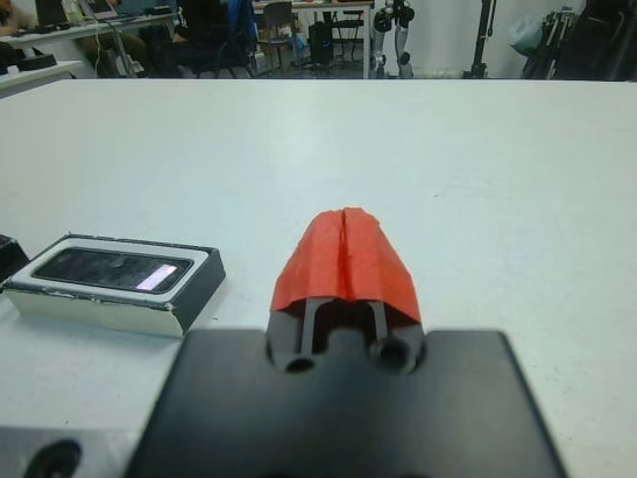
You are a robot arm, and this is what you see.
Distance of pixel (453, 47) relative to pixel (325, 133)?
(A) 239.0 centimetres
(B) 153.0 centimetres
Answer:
A
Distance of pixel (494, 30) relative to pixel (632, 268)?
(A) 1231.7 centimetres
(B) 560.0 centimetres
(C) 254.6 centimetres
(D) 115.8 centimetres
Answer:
C
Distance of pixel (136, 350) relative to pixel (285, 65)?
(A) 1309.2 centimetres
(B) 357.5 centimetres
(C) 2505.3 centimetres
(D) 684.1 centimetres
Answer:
B
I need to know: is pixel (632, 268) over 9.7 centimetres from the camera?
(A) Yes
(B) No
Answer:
A
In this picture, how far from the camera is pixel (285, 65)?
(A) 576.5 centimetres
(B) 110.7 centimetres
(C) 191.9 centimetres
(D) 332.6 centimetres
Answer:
D
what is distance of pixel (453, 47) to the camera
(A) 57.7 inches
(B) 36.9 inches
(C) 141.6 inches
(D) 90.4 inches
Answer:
D
